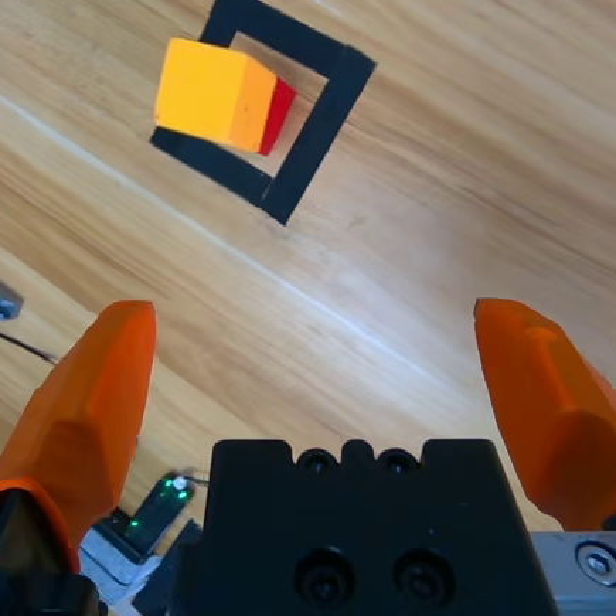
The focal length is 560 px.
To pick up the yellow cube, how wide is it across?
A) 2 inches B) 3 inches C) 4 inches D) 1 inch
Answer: A)
